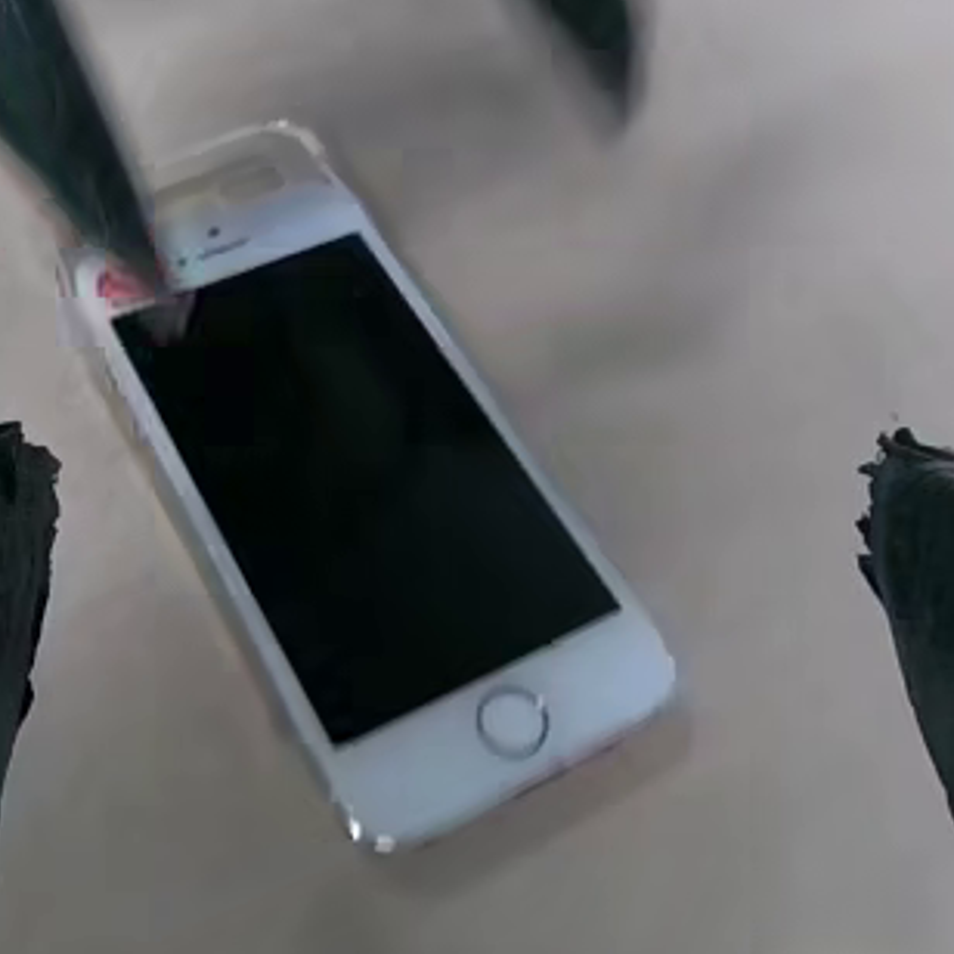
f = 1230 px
A gripper closing on the white smartphone needs an opening of about 2.3 inches.
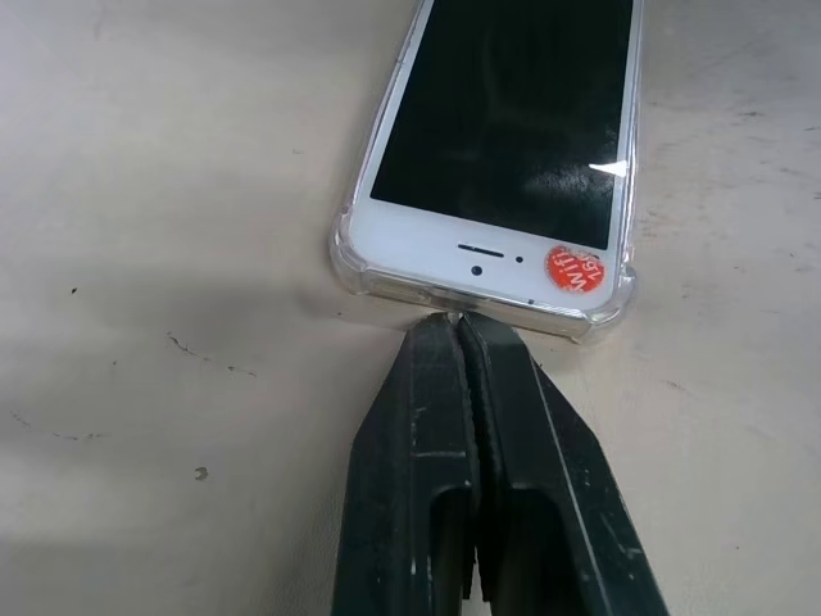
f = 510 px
A gripper closing on the red sticker needs an opening of about 0.5 inches.
